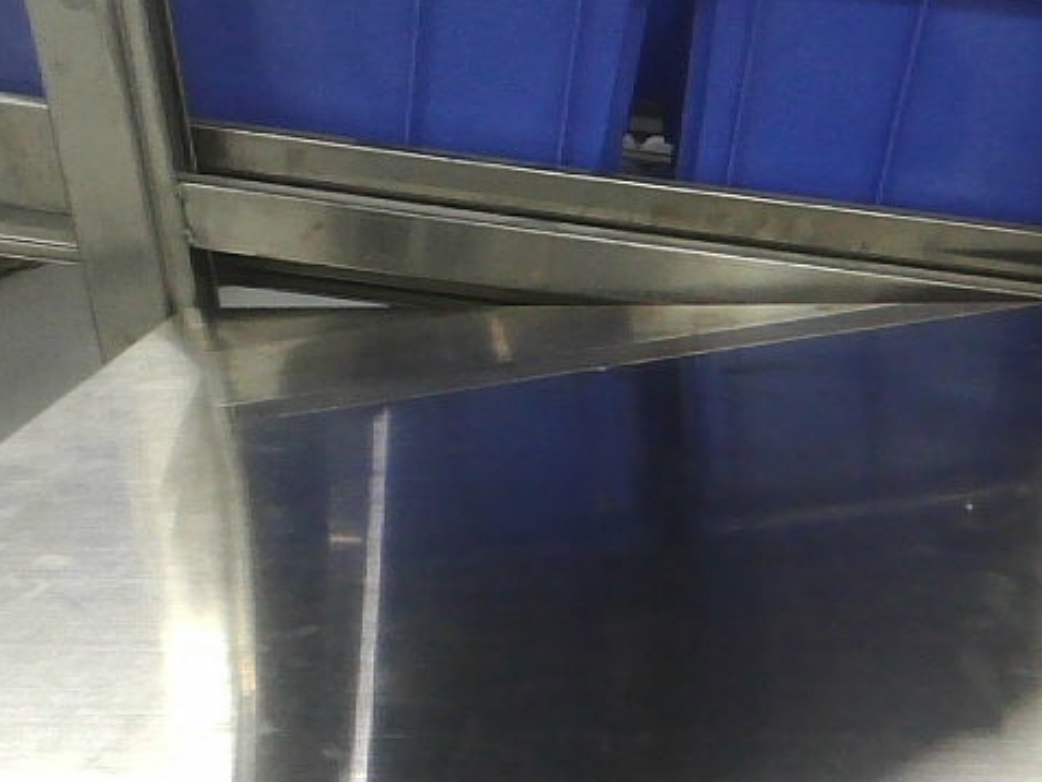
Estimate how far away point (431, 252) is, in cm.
65.4
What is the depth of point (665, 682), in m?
0.311
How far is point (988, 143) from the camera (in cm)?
69.5
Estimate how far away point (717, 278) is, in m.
0.662
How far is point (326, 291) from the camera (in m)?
0.738
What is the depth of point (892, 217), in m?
0.699
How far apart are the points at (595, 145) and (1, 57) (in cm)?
39.5
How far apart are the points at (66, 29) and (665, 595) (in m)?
0.497
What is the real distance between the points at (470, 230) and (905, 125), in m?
0.289
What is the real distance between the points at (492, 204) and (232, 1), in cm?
20.8
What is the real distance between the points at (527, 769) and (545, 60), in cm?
53.2
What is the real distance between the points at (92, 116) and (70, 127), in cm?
2.1
